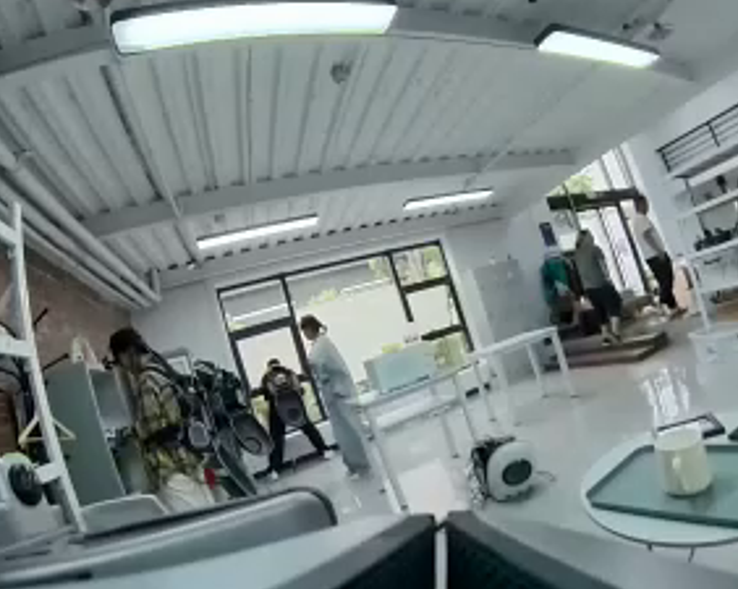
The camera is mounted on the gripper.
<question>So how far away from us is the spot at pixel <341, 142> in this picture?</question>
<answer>3.38 m</answer>
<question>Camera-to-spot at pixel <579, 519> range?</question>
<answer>1.53 m</answer>
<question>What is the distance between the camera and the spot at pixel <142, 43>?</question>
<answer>1.39 m</answer>
